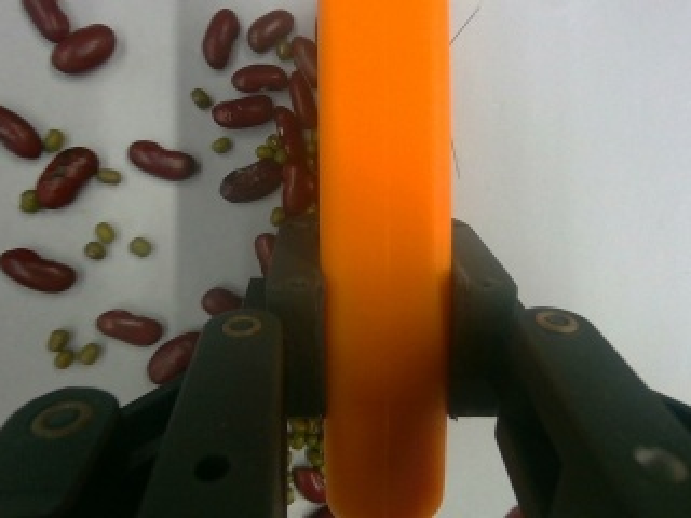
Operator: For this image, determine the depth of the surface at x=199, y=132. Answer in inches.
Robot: about 4.9 inches
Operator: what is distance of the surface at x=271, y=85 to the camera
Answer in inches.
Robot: about 5.2 inches
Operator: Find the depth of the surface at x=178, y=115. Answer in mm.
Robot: about 123 millimetres
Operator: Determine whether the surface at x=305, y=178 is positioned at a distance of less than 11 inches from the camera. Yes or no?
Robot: yes
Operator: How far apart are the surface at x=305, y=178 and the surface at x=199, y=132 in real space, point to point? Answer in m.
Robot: about 0.031 metres
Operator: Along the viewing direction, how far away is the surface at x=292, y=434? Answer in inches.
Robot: about 5.3 inches
